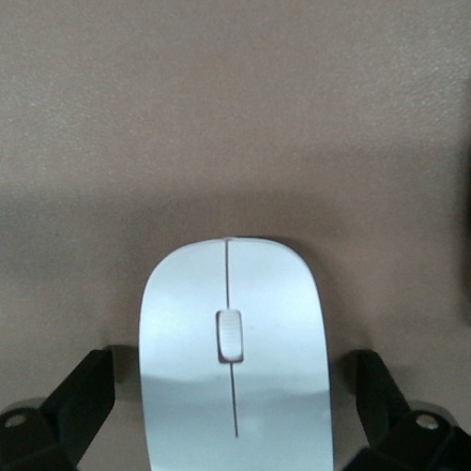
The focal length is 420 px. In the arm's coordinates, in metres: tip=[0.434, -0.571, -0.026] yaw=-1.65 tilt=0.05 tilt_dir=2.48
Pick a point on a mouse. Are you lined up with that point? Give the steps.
Mouse: pixel (234, 371)
Spot straight below the gripper: (235, 375)
Offset right in the image ~ 0.004 m
Offset up in the image ~ 0.023 m
Image right, in the arm's axes = (cos(yaw), sin(yaw)) = (cos(-1.65), sin(-1.65)) = (-0.079, -0.997)
Image up, in the arm's axes = (-sin(yaw), cos(yaw)) = (0.997, -0.079)
Move = offset right * image right + offset up * image up = 0.004 * (-0.079, -0.997) + 0.023 * (0.997, -0.079) = (0.023, -0.006) m
Goal = tip + move = (0.434, -0.571) + (0.023, -0.006) = (0.457, -0.577) m
Length of the move = sqrt(0.023**2 + (-0.006)**2) = 0.024 m
Lined up (within 0.02 m)? 0.024 >= 0.02, so no
